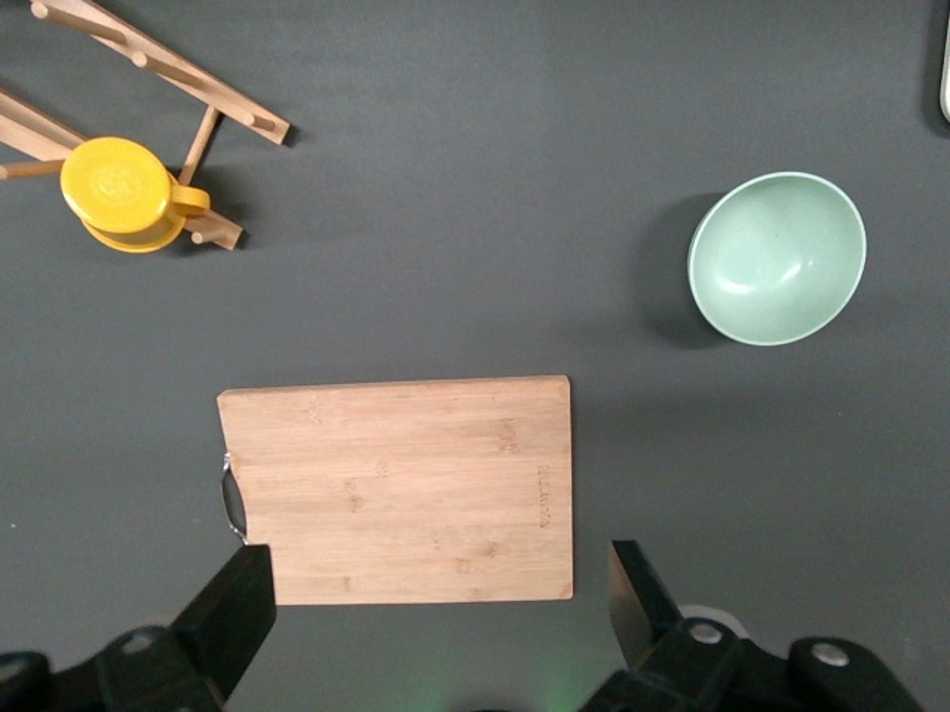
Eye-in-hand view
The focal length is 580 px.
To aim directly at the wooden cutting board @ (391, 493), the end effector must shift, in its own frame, down.
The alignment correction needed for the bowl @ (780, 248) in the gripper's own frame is 10 in to the right and 5 in up.
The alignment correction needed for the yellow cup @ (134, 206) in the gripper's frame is 9 in to the left and 6 in up.
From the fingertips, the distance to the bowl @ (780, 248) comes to 17 in.
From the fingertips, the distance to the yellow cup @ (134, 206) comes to 15 in.
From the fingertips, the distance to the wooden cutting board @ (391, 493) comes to 16 in.
